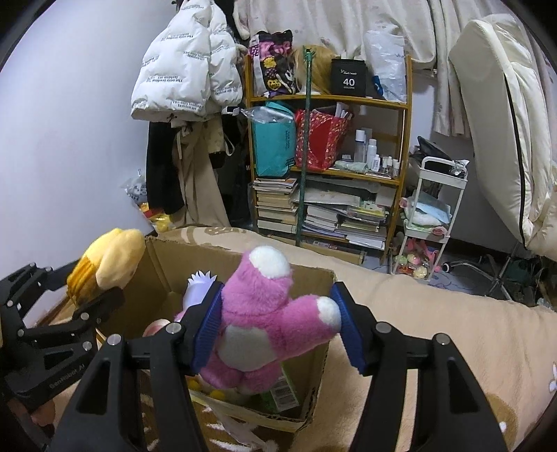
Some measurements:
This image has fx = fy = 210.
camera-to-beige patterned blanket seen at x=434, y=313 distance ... 0.260 m
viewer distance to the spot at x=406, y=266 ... 0.834 m
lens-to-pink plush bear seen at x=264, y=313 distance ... 0.097 m
